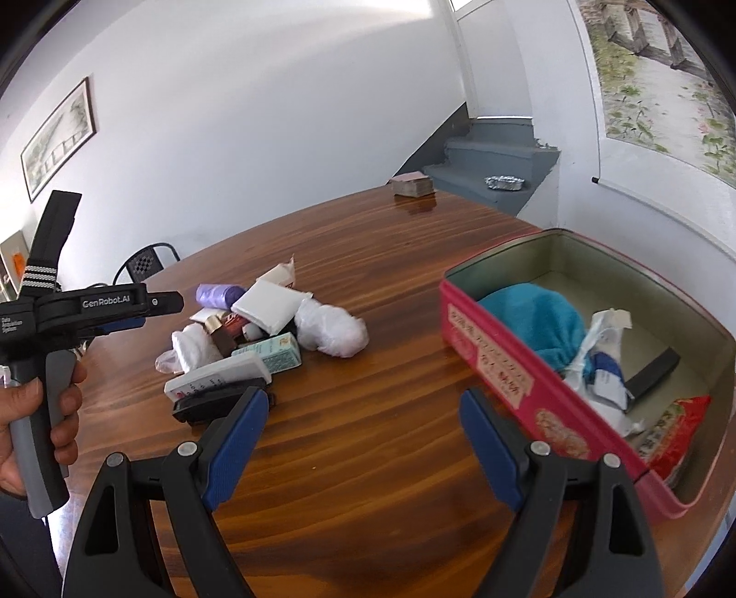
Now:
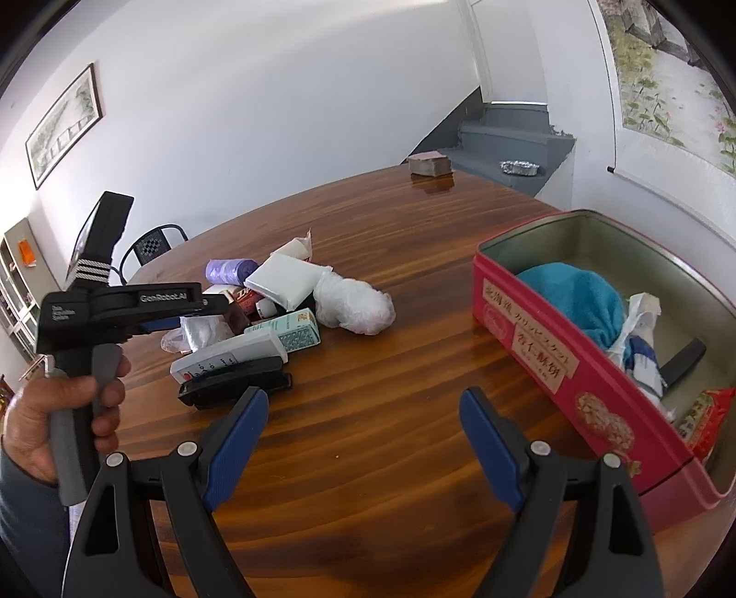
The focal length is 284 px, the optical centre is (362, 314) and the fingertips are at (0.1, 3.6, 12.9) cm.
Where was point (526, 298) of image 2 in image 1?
[485, 322]
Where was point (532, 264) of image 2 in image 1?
[501, 286]
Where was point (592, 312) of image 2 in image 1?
[552, 332]
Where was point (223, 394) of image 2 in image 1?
[213, 412]
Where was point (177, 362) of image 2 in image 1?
[171, 382]
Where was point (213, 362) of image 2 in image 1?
[203, 382]
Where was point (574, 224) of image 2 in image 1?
[545, 243]
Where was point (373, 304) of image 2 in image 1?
[347, 329]
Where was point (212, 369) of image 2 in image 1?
[202, 388]
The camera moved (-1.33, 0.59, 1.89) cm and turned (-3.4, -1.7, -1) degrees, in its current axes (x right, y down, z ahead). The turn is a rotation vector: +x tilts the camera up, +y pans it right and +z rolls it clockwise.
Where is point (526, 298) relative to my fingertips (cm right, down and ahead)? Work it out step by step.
Same point in image 1: (485, 322)
Lens distortion: too large to triangulate
Depth by eye ≈ 14.6 cm
Right of the camera ≈ 9.5 cm
Down from the camera ≈ -1.0 cm
Offset = (right, down, depth) − fingertips = (9.5, -1.0, 14.6) − (0.1, 3.6, 12.9) = (9.4, -4.6, 1.7) cm
If I closed now, would that point be between the fingertips? no
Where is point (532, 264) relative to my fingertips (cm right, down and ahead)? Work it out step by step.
Same point in image 1: (501, 286)
Lens distortion: too large to triangulate
Depth by eye ≈ 22.8 cm
Right of the camera ≈ 15.9 cm
Down from the camera ≈ -4.7 cm
Offset = (right, down, depth) − fingertips = (15.9, -4.7, 22.8) − (0.1, 3.6, 12.9) = (15.8, -8.3, 9.9) cm
If I closed now, would that point be between the fingertips? no
